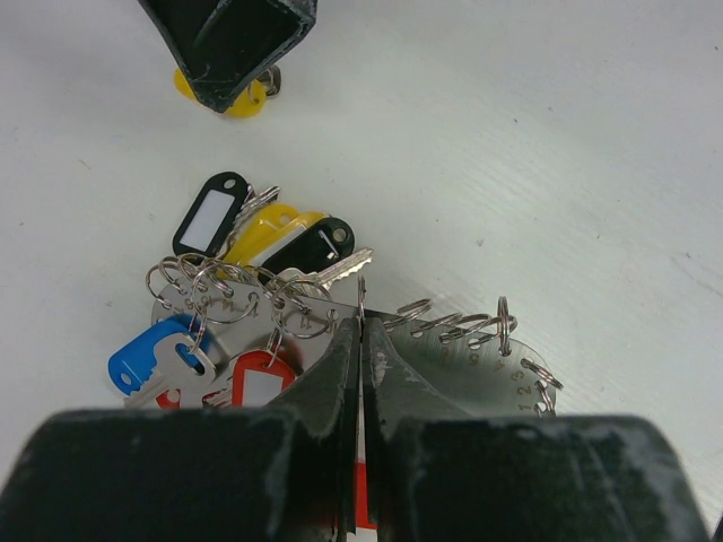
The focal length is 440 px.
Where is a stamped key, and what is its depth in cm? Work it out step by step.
Pixel: (179, 369)
Edge pixels: (157, 343), (171, 389)
Span in the image = sqrt((171 - 157)^2 + (389 - 343)^2) = 48 px
Physical span: about 1.8 cm
Depth = focal length * physical span / span in the image = 440 * 1.8 / 48 = 16.5 cm
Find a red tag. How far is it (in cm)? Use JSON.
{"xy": [260, 383], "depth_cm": 16.1}
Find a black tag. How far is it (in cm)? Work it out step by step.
Pixel: (201, 234)
Edge pixels: (191, 252), (237, 174)
Span in the image = sqrt((237 - 191)^2 + (252 - 174)^2) = 91 px
Physical span: about 4.3 cm
Depth = focal length * physical span / span in the image = 440 * 4.3 / 91 = 20.8 cm
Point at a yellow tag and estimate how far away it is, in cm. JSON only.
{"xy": [250, 102], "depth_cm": 21.6}
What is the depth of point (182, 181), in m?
0.210
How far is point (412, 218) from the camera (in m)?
0.211
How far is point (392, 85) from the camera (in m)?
0.228
